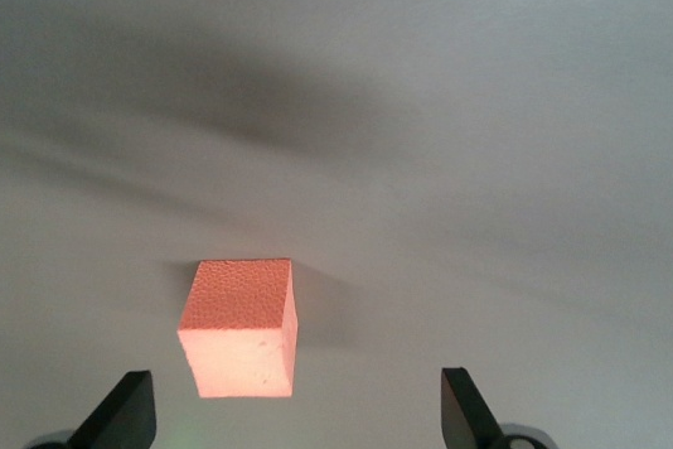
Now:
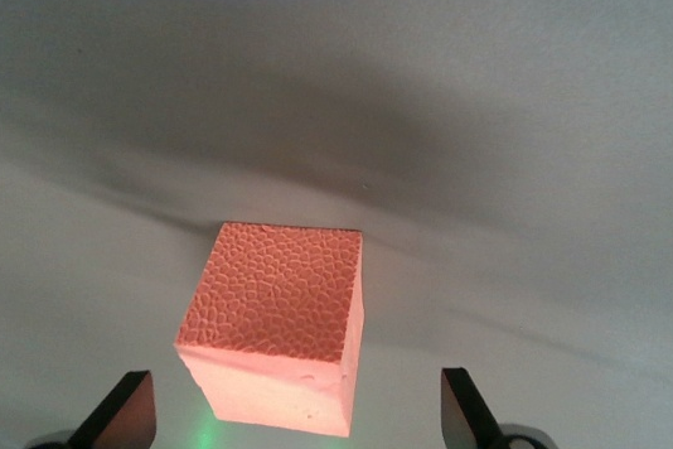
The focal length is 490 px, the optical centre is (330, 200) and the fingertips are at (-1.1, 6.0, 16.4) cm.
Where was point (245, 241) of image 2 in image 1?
[216, 271]
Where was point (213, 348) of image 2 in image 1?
[203, 330]
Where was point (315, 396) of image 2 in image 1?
[267, 361]
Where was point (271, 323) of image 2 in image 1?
[237, 313]
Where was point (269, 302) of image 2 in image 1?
[234, 302]
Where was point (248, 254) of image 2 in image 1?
[219, 277]
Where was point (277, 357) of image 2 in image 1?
[242, 331]
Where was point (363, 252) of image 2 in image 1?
[293, 272]
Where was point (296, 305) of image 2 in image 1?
[252, 302]
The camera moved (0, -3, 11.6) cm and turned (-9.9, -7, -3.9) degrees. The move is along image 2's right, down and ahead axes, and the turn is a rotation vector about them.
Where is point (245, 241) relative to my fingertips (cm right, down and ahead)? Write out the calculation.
In image 1: (216, 271)
Lens distortion: small
Without the rotation = (216, 271) rotated by (9.9, 7, 3.9) degrees = (277, 180)
Shift in y = 180 - 241 = -61 px
Pixels from centre = 180 - 200 = -20 px
Depth = (focal length * move down - pixels from centre * move ahead) / shift = (490 * (-3) - (-20) * 11.6) / (-61) = (-1470 - (-232)) / (-61) = -1238 / (-61) = 20.3 cm
Right of the camera = (x - centre x) * depth / focal length = (245 - 330) * 20.3 / 490 = -3.5 cm
Down from the camera = (y - centre y) * depth / focal length = (241 - 200) * 20.3 / 490 = 1.7 cm
From the fingertips = (right, down, depth) - fingertips = (-3.5, 1.7, 20.3) - (-1.1, 6.0, 16.4) = (-2.4, -4.3, 3.9) cm
Between the fingers? no
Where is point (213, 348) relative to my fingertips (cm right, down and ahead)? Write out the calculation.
In image 1: (203, 330)
Lens distortion: small
Without the rotation = (203, 330) rotated by (9.9, 7, 3.9) degrees = (263, 234)
Shift in y = 234 - 348 = -114 px
Pixels from centre = 234 - 200 = 34 px
Depth = (focal length * move down - pixels from centre * move ahead) / shift = (490 * (-3) - 34 * 11.6) / (-114) = (-1470 - 394.4) / (-114) = -1864.4 / (-114) = 16.4 cm
Right of the camera = (x - centre x) * depth / focal length = (213 - 330) * 16.4 / 490 = -3.9 cm
Down from the camera = (y - centre y) * depth / focal length = (348 - 200) * 16.4 / 490 = 5.0 cm
From the fingertips = (right, down, depth) - fingertips = (-3.9, 5.0, 16.4) - (-1.1, 6.0, 16.4) = (-2.8, -1.0, 0.0) cm
Between the fingers? maybe
